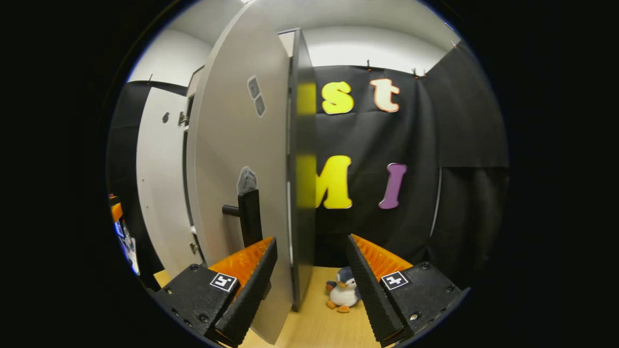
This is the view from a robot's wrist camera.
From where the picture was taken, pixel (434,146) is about 67.9cm away.
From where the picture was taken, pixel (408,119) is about 69.9cm away.
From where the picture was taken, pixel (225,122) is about 13.7cm away.
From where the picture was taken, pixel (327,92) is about 76.1cm away.
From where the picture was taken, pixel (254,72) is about 17.0cm away.
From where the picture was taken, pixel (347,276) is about 40.9cm away.
